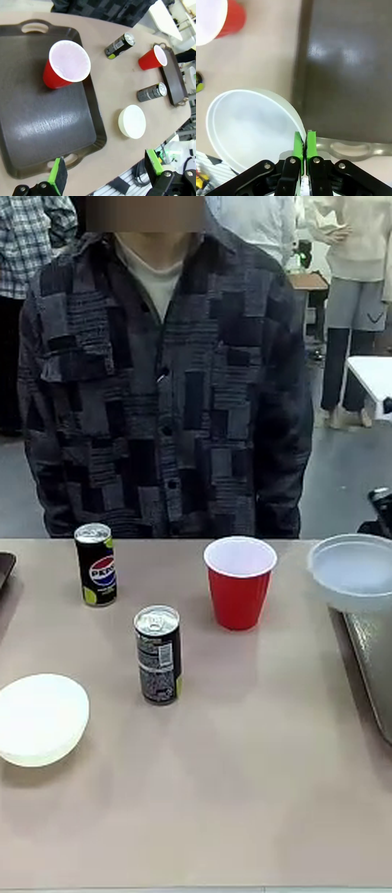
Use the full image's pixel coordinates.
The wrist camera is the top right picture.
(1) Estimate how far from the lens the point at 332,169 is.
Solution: It's roughly 9.7 centimeters from the lens.
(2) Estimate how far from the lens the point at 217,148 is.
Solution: It's roughly 17.6 centimeters from the lens.
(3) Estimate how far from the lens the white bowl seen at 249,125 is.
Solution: It's roughly 18.2 centimeters from the lens.
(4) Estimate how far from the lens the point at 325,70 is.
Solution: It's roughly 30.5 centimeters from the lens.
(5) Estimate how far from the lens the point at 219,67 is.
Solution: It's roughly 34.3 centimeters from the lens.
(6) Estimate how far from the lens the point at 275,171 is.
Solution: It's roughly 9.8 centimeters from the lens.
